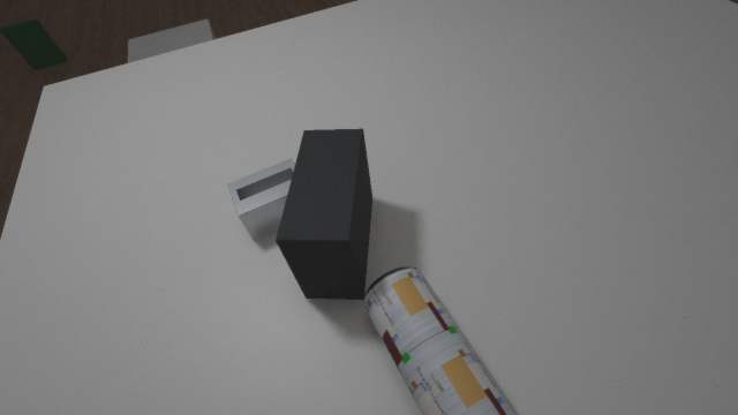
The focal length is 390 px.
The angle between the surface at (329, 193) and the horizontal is 0 degrees.
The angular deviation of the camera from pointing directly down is 38 degrees.
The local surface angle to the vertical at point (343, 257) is 0 degrees.
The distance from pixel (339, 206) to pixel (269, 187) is 14 centimeters.
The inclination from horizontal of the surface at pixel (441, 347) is 5 degrees.
